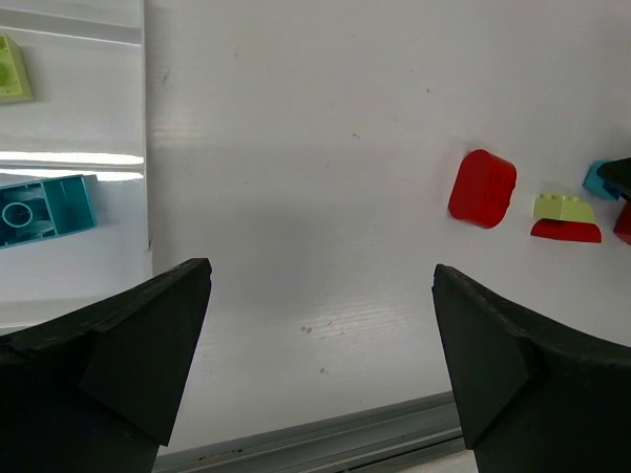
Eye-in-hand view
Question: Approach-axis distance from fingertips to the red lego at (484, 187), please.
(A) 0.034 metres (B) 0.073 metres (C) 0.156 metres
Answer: C

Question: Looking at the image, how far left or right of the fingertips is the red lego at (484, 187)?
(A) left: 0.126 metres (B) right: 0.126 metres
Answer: B

